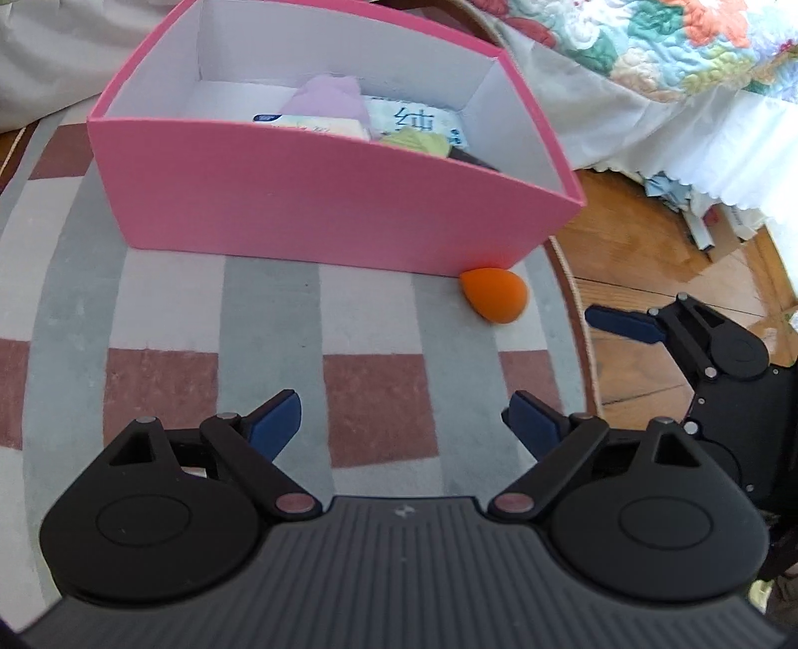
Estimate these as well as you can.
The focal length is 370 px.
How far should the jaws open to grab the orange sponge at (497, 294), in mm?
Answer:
approximately 43 mm
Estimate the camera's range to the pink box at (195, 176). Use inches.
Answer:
approximately 6.0 in
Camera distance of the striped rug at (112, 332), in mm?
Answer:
approximately 171 mm
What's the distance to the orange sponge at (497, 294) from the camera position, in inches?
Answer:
approximately 10.2 in
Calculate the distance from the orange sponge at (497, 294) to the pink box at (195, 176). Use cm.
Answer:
approximately 20.6 cm
